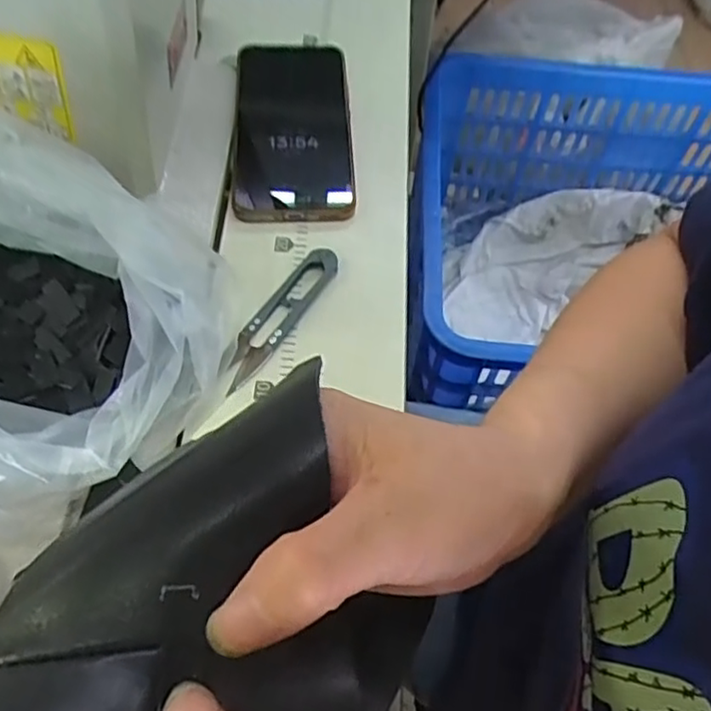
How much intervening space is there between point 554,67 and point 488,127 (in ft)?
0.343

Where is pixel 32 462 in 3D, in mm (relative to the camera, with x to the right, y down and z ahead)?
(-133, 44, 272)

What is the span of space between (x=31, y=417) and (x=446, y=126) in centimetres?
67.0

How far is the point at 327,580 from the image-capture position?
0.540 feet

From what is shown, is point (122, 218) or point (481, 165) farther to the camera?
point (481, 165)

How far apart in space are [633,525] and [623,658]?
3.8 centimetres

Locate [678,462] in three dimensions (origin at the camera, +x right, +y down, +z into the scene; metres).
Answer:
(0.092, 0.030, 0.188)

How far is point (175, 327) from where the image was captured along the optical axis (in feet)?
1.068

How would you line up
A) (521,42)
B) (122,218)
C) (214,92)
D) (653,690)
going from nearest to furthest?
(653,690) < (122,218) < (214,92) < (521,42)

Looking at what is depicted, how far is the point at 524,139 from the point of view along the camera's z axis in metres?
0.858

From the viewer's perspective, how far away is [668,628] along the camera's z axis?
0.180 m

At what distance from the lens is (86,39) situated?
0.998ft

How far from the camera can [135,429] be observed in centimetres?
29.4

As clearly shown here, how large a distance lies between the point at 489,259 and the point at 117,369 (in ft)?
2.275

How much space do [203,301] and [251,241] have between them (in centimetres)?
7.5

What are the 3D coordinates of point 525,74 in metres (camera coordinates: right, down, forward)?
(0.200, -0.331, 0.777)

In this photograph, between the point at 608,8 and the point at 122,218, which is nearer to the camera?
the point at 122,218

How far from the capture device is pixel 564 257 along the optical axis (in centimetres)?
97.6

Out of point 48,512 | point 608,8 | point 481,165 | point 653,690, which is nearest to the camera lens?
point 653,690

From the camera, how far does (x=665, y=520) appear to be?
0.185 metres

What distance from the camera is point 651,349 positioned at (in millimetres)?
301

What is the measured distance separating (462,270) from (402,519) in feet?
2.489

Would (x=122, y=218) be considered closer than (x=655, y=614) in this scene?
No
